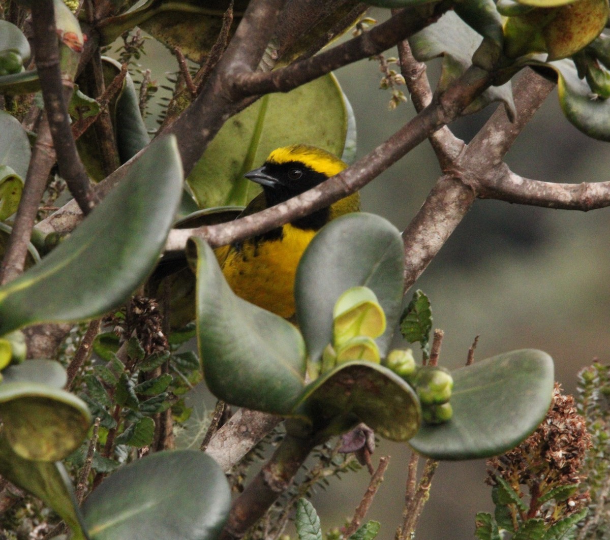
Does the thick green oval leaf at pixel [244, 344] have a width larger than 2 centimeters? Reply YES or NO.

YES

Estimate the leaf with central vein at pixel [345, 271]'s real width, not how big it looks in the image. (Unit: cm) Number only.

4.2

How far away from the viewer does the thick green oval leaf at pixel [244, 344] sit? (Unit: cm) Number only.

45.1

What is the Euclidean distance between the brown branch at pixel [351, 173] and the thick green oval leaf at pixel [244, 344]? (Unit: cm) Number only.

13.5

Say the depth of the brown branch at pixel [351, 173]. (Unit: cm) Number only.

56.1

